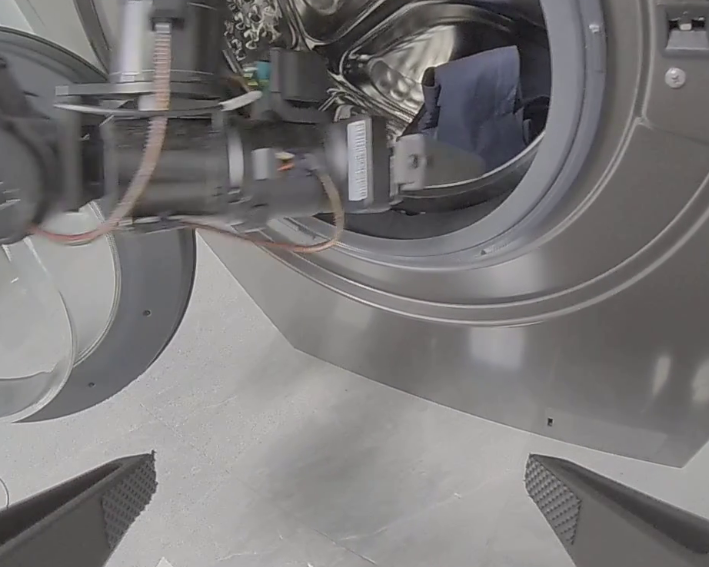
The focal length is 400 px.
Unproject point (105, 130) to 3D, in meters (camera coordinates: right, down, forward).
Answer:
(-0.121, -0.074, 0.165)

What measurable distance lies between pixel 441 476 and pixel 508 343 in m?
0.247

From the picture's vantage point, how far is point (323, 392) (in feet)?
2.081

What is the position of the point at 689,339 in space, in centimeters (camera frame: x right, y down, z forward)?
(21.9, 4.0, 21.7)

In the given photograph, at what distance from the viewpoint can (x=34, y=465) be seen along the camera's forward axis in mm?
742

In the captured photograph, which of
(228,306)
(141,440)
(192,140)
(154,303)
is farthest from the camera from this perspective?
(228,306)

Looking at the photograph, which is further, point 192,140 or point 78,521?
point 192,140

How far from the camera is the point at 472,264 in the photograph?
0.921ft

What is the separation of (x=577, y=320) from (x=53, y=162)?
1.073 ft

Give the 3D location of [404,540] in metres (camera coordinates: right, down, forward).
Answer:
(0.064, 0.316, 0.445)

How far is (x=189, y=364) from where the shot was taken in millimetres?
793

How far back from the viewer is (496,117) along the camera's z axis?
1.158ft

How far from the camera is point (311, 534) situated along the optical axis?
0.488m

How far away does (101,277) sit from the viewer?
0.365 metres

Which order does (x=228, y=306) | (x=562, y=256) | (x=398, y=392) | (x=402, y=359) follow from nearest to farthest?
(x=562, y=256) < (x=402, y=359) < (x=398, y=392) < (x=228, y=306)

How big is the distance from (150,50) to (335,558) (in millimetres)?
558

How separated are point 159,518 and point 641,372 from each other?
2.297 feet

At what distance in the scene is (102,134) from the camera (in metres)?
0.165

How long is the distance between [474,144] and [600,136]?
202mm

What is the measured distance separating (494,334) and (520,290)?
6.8 centimetres

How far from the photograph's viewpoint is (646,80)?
13.2 centimetres

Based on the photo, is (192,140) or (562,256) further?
(562,256)

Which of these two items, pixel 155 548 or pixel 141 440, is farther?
pixel 141 440
